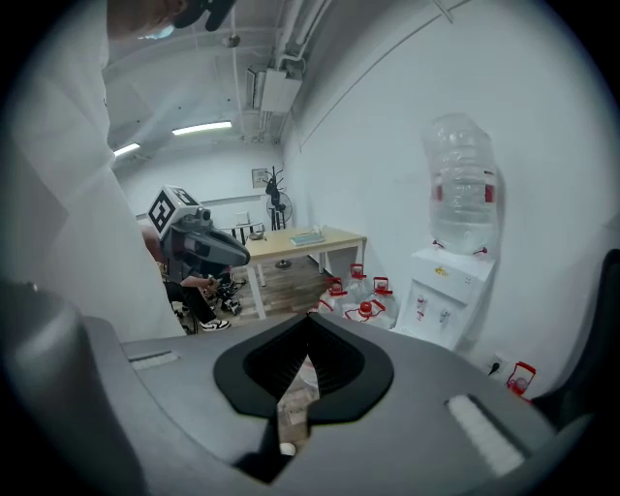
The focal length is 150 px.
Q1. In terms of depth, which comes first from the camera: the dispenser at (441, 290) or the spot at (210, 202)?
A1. the dispenser at (441, 290)

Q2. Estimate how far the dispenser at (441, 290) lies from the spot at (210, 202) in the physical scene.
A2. 4.6 meters

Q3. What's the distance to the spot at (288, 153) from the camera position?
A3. 3.2 meters

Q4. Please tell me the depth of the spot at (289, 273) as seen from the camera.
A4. 2.2 meters

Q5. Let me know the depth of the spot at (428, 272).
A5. 0.5 meters

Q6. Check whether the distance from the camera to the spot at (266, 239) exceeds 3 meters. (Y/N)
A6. N

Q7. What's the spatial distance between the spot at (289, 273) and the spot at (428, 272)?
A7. 2.0 meters

